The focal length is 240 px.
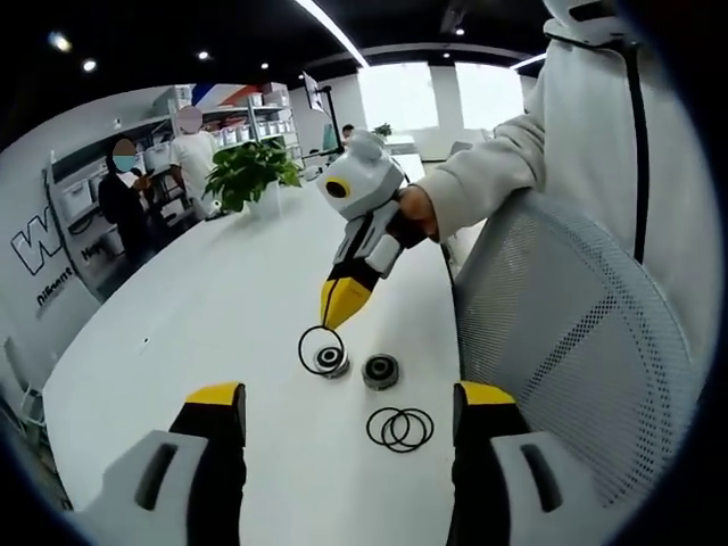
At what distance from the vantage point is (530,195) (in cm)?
24.1

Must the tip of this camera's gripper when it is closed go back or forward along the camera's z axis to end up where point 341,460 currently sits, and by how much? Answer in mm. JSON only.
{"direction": "forward", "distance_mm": 70}

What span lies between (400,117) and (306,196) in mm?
4735

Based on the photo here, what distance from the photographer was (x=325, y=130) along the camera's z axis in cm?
188.3

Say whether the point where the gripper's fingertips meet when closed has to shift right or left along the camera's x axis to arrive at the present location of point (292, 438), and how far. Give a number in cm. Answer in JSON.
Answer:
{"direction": "left", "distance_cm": 7.3}

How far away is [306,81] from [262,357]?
7.088 feet

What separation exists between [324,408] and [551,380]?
23.3 centimetres

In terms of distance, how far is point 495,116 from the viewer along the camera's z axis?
379.0 cm

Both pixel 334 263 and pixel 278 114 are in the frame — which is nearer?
pixel 334 263

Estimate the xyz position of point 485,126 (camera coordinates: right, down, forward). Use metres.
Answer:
(2.791, -3.327, 4.010)

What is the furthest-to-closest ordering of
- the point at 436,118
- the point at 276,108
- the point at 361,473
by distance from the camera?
the point at 436,118 > the point at 276,108 > the point at 361,473

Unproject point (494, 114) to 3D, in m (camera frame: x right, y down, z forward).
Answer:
(2.984, -3.594, 3.766)

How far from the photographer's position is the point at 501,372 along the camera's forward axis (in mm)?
217

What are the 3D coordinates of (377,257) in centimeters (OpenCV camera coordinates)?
(1.6, -1.8, 21.1)

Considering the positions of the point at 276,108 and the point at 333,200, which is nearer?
the point at 333,200

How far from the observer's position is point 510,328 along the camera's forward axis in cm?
23.2

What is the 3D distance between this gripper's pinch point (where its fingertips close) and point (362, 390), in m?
0.152

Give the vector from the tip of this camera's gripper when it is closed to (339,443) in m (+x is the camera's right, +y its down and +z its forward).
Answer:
(-0.023, 0.108, 0.086)

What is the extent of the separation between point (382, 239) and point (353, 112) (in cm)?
569.3

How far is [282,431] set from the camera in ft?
0.708

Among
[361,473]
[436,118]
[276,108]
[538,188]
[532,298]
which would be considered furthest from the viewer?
[436,118]

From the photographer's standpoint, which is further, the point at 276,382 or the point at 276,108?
the point at 276,108

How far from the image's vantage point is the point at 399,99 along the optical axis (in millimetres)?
4142

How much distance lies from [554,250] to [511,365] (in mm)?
131

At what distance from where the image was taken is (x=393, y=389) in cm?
24.7

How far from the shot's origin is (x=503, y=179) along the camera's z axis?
25.1cm

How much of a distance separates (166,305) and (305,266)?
0.383 meters
